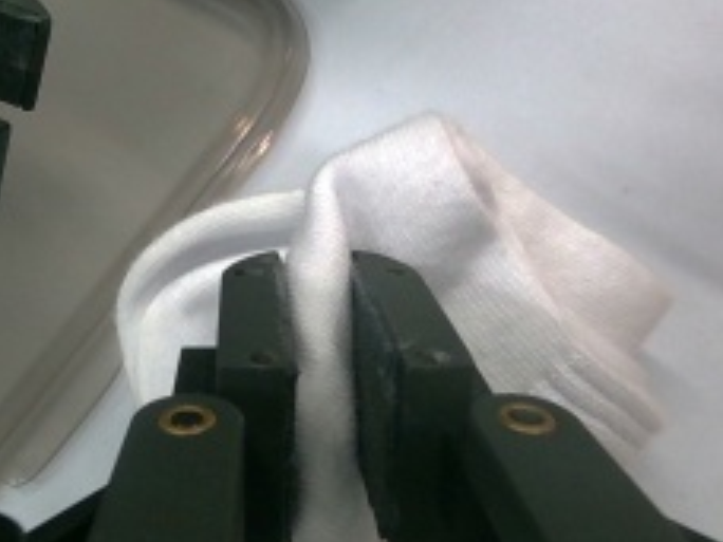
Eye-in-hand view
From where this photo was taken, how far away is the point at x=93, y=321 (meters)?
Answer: 0.161m from the camera.
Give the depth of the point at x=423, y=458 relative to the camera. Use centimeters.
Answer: Its depth is about 7.6cm.
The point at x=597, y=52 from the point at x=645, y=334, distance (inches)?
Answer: ~2.7in
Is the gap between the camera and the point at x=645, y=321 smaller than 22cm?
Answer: Yes
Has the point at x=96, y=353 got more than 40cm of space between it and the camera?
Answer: No
